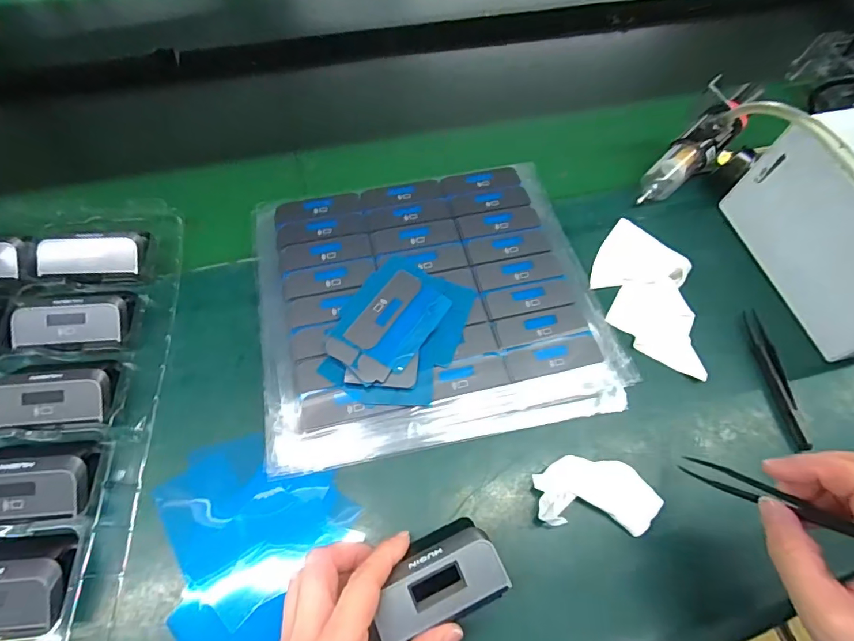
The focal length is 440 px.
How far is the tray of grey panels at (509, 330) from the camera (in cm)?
35.8
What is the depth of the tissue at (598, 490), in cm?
29.9
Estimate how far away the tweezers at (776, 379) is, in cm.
34.5
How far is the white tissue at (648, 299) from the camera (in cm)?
37.1
